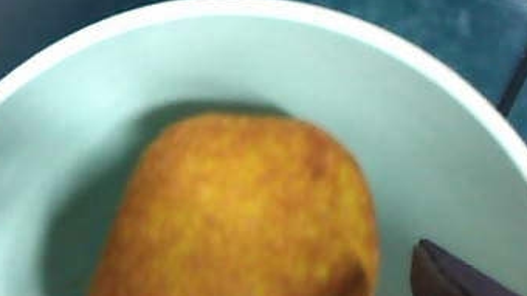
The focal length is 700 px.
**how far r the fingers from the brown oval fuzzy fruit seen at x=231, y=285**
0.6 cm.

